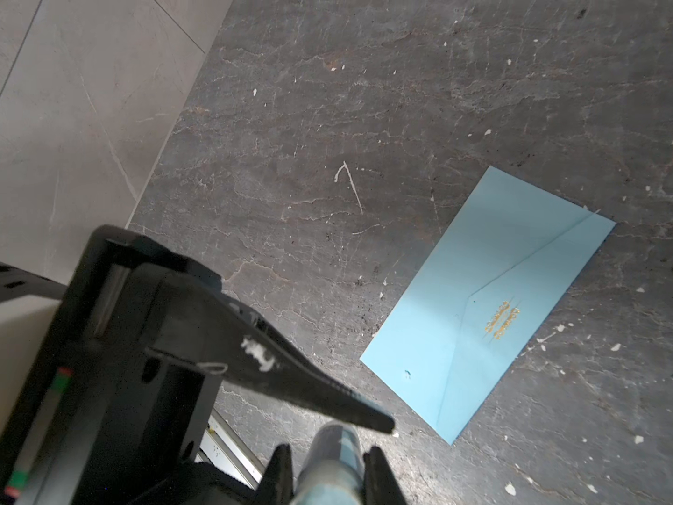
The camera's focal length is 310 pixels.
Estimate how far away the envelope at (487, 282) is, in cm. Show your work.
Actual size ≈ 22.0 cm
Endpoints: (402, 398), (553, 194)
Size in the image = √((553 - 402)² + (398 - 194)²) = 254 px
Distance = focal length · actual size / size in the image = 310 · 22.0 / 254 = 26.9 cm
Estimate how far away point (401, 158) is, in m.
0.346
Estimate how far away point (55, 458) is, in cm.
8.8
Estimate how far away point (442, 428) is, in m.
0.284
